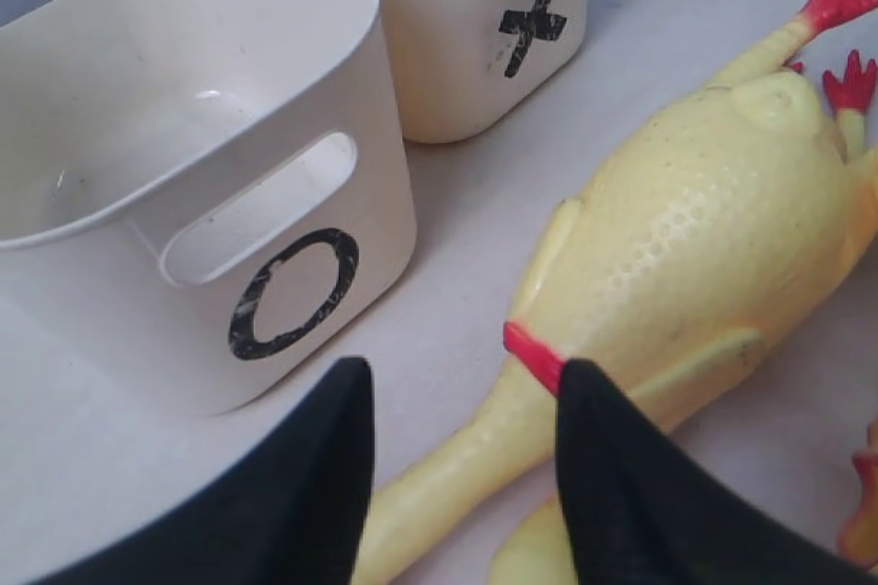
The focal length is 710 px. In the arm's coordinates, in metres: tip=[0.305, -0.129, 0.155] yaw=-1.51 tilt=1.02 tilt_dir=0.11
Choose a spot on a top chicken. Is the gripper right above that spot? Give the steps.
Top chicken: pixel (707, 209)
Where the gripper would land: (499, 577)
Error right in the image ≈ 0.067 m
Error up in the image ≈ 0.085 m
Image right, in the arm's axes = (cos(yaw), sin(yaw)) = (cos(-1.51), sin(-1.51)) = (0.061, -0.998)
Image up, in the arm's axes = (-sin(yaw), cos(yaw)) = (0.998, 0.061)
Move = error right × image right + error up × image up = 0.067 × (0.061, -0.998) + 0.085 × (0.998, 0.061) = (0.089, -0.062) m
New position = tip + move = (0.305, -0.129) + (0.089, -0.062) = (0.394, -0.191) m
Length of the move = √(0.089² + (-0.062)²) = 0.108 m
Lined up (within 0.02 m)? 0.108 ≥ 0.02, so no
